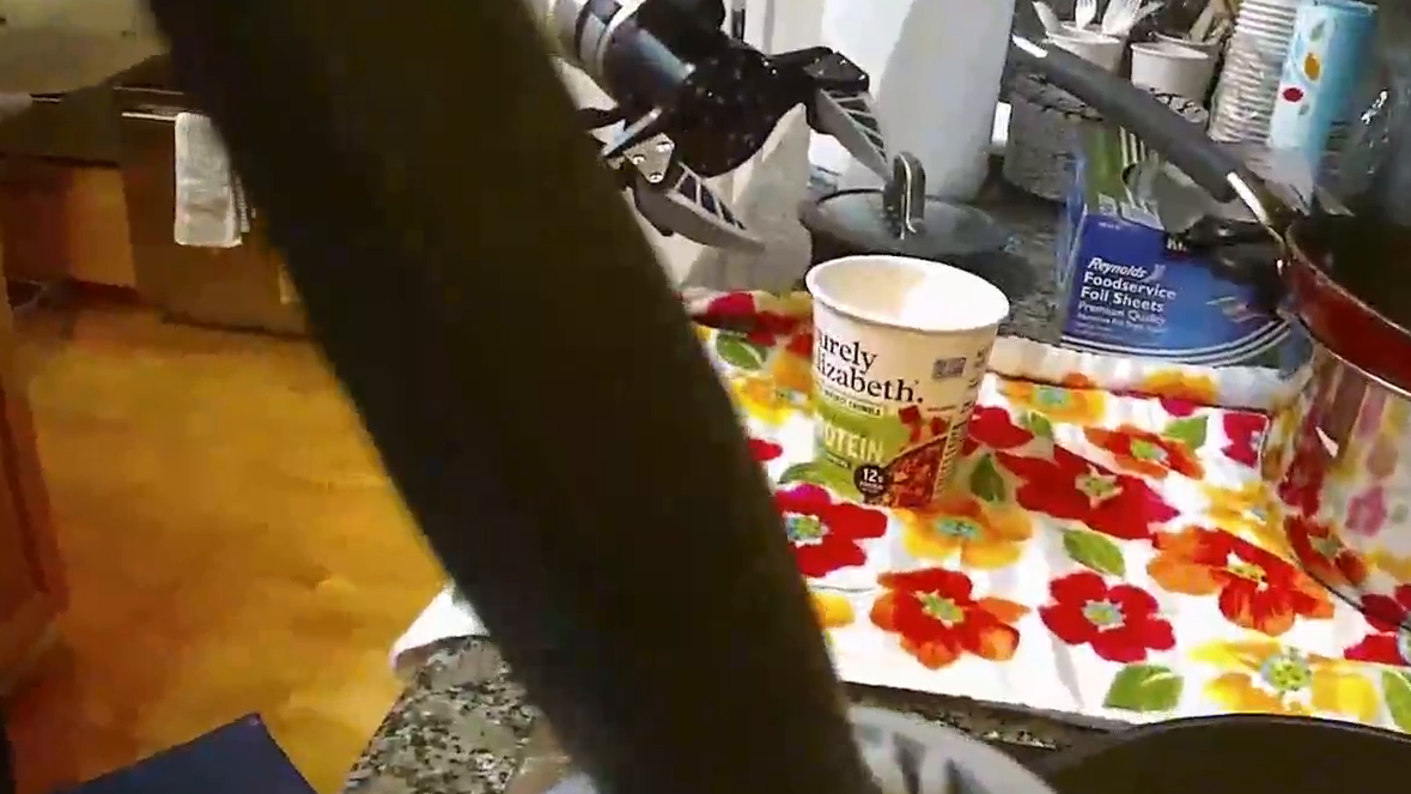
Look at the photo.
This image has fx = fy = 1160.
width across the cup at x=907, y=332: 7.3cm
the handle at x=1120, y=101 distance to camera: 58.9cm
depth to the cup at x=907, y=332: 48.8cm
